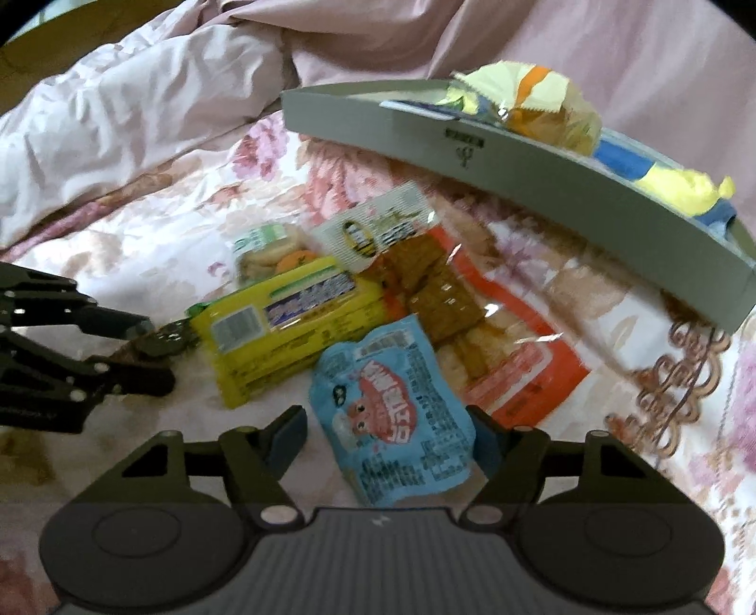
Q: Would a gripper entering from the right border of the photo reach the box near x=649, y=233 sooner than one entering from the left border? Format: JSON
A: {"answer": "yes"}
Q: The box near x=649, y=233 would fall on which page of a book spread, left or right, if the image is printed mirrored? Format: JSON
A: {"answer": "left"}
